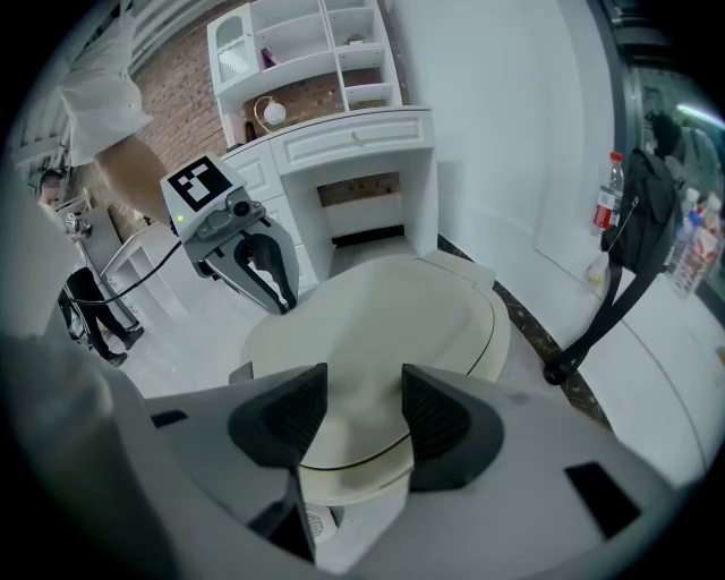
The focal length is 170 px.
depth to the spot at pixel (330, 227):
136.1 centimetres
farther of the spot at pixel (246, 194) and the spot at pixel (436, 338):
The spot at pixel (246, 194)
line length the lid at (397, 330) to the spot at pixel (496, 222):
69.3 centimetres
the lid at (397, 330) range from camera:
12.7 centimetres
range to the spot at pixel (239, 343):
77.3 centimetres
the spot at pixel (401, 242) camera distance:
131.7 centimetres
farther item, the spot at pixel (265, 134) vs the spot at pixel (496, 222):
The spot at pixel (265, 134)
